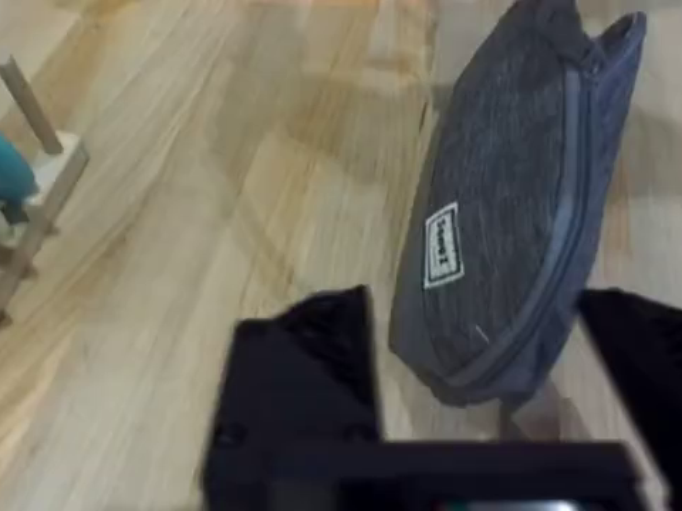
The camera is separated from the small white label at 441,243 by 9.0 inches.
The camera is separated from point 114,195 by 10.8 inches.
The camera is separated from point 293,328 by 6.3 inches.
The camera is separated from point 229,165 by 11.6 inches.
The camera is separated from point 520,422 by 9.4 inches.
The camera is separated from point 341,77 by 13.4 inches.
